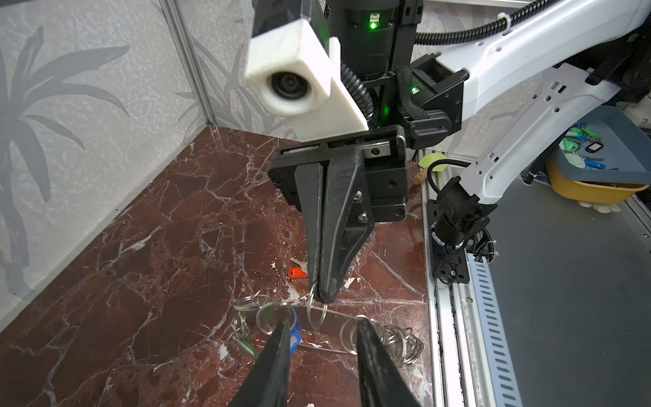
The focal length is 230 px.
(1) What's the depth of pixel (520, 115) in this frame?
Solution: 33.1 centimeters
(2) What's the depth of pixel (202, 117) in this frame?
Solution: 79.8 centimeters
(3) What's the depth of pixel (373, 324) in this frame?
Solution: 39.6 centimeters
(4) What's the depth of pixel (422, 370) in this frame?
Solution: 36.9 centimeters
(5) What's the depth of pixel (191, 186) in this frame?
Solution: 60.1 centimeters
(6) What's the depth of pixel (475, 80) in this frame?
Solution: 22.0 centimeters
